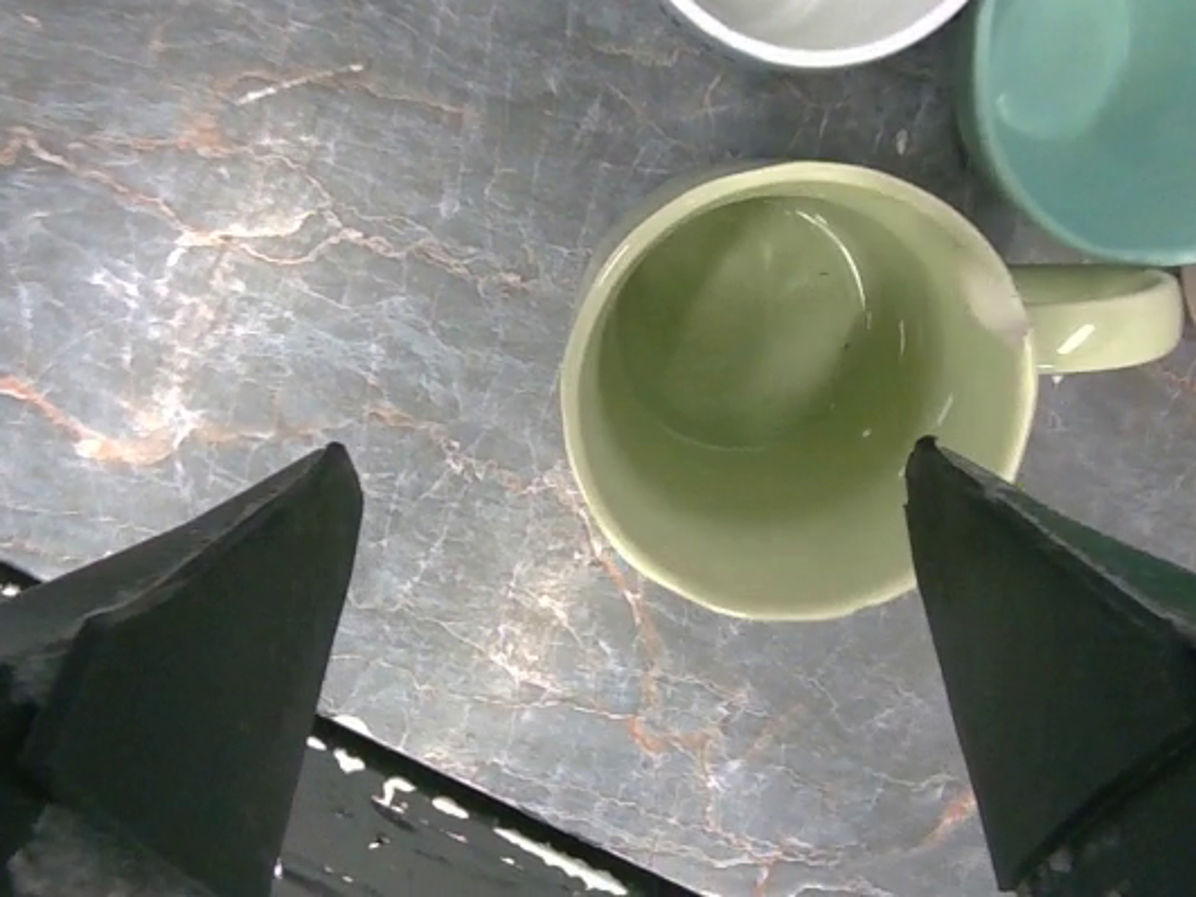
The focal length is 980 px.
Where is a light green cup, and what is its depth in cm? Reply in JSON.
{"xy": [809, 323], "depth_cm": 25.8}
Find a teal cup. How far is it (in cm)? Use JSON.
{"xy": [1181, 30], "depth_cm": 23.6}
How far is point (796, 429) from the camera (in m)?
0.259
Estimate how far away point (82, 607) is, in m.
0.085
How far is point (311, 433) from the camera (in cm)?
26.8
